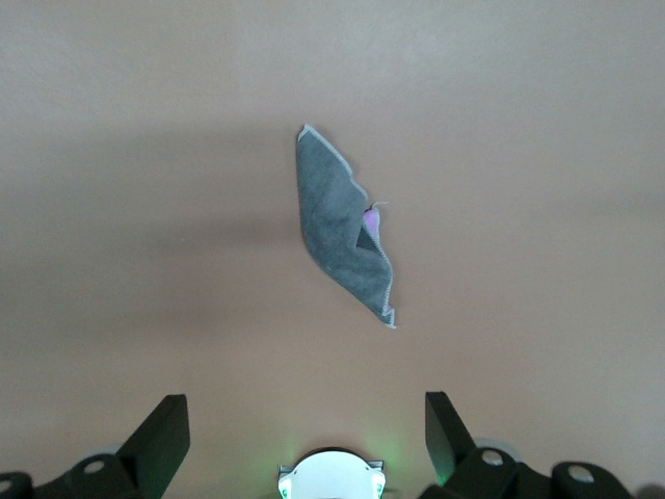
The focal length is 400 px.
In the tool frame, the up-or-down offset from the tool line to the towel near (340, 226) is 5.0 cm up.
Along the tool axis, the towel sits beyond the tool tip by 36.2 cm.
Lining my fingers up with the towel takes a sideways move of 2.1 cm right.
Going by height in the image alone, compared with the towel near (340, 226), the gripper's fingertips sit lower.
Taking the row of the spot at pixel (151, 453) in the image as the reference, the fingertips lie above it.
